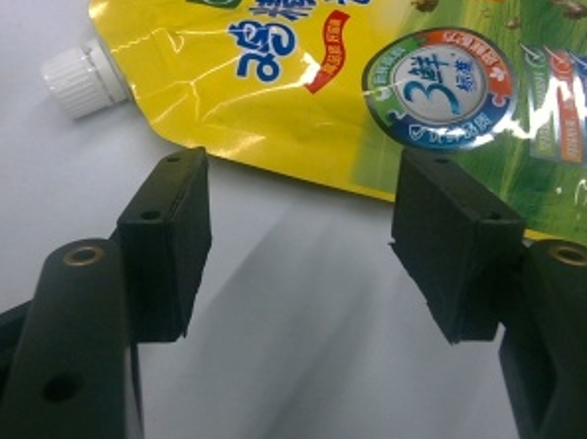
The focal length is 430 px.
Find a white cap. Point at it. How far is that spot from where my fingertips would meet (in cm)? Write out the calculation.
Where the fingertips would meet: at (295, 183), depth ≈ 10.8 cm
White cap: at (80, 74), depth ≈ 13.1 cm
Forward = object depth - fingertip depth = 13.1 - 10.8 = 2.3 cm
Right of the fingertips ≈ -6.5 cm
Down from the fingertips ≈ -3.5 cm
Straight-line distance = sqrt(forward^2 + right^2 + down^2) = sqrt(2.3^2 + (-6.5)^2 + (-3.5)^2) = 7.7 cm
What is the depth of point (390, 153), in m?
0.122
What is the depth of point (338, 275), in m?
0.117
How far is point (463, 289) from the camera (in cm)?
7.7
